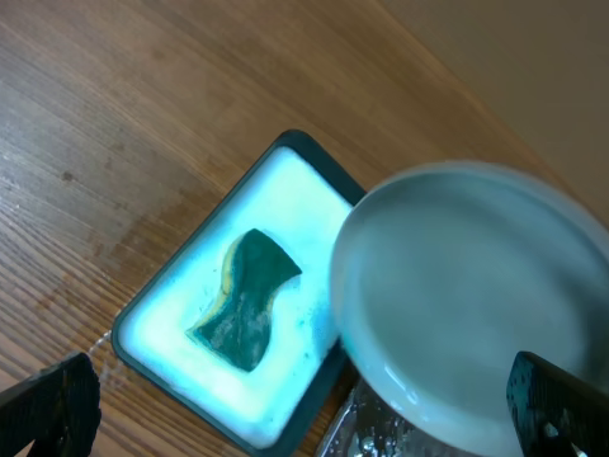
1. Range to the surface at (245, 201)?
Around 41.3 centimetres.
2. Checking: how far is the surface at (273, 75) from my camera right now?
Around 46.8 centimetres.
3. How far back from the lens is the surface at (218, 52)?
Around 44.3 centimetres.
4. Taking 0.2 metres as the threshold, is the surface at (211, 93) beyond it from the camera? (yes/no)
Yes.
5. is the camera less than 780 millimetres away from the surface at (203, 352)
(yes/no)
Yes.
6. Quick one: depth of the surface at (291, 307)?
Around 40.9 centimetres.
